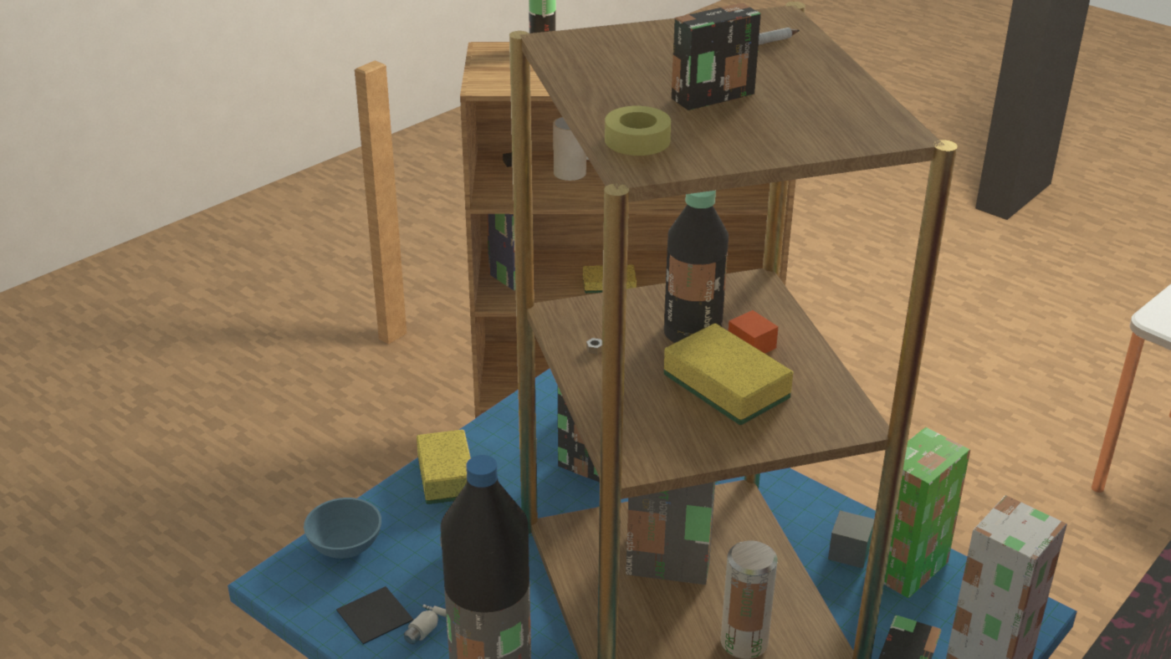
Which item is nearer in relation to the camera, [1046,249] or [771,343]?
[771,343]

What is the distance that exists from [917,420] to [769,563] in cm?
207.4

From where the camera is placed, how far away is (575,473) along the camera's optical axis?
6.160ft

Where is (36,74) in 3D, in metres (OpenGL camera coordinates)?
(-1.430, 0.665, -3.774)

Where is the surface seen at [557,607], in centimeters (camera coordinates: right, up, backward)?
(-3.2, -32.2, -167.9)

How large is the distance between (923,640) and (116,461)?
227.0 centimetres

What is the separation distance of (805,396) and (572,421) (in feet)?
1.438

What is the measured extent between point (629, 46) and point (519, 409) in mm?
475

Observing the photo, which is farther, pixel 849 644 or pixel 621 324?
pixel 849 644

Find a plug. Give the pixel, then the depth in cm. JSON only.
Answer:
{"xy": [421, 626], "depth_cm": 162.4}

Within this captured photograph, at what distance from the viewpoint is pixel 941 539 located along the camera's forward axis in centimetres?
169.5

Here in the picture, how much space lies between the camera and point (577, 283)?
10.124 feet

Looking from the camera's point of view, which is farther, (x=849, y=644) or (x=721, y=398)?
(x=849, y=644)

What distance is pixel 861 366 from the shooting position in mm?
3695

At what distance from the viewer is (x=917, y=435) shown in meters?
1.666

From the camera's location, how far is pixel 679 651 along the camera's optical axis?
5.272ft

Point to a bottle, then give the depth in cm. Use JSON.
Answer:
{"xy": [695, 268], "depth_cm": 148.3}

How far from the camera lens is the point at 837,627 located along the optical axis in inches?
64.47

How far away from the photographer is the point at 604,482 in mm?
1330
